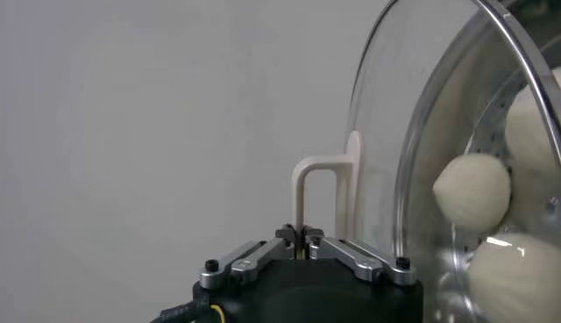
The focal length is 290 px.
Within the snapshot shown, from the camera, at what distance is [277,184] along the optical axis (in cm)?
54.7

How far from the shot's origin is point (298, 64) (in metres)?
0.522

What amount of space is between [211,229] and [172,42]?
0.366m

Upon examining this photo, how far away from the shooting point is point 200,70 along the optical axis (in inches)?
21.26

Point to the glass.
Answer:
(473, 190)

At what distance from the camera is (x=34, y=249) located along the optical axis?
616 millimetres

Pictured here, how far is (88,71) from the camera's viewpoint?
574 millimetres

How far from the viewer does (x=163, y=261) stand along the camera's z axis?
580 millimetres

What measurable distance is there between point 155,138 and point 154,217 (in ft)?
0.515

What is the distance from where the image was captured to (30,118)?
1.940ft

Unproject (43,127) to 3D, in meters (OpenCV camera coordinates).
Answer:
(-0.490, -0.080, 0.591)

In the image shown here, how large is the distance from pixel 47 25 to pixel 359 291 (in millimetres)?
745

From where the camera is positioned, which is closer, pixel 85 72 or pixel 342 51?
pixel 342 51

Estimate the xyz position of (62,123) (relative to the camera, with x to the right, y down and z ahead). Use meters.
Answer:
(-0.447, -0.088, 0.588)

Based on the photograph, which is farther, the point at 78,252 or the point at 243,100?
the point at 78,252

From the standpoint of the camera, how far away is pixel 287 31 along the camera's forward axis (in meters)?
0.517

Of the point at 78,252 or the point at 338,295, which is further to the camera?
the point at 78,252

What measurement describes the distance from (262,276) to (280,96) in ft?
1.366
